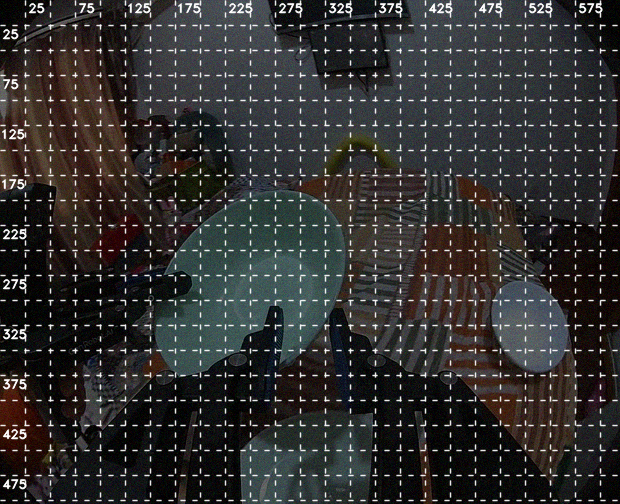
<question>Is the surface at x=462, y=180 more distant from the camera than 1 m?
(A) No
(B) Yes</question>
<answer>A</answer>
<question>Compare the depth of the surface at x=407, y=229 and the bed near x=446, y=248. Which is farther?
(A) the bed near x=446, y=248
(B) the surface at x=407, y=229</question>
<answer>B</answer>
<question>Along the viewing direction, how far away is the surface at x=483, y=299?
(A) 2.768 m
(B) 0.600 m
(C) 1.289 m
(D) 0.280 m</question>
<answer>D</answer>
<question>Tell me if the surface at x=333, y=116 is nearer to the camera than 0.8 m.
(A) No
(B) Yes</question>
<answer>A</answer>
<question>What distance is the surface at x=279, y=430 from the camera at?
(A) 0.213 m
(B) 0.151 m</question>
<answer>A</answer>
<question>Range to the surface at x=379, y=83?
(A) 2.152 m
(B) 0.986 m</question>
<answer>B</answer>
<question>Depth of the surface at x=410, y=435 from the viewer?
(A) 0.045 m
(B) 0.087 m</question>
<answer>A</answer>
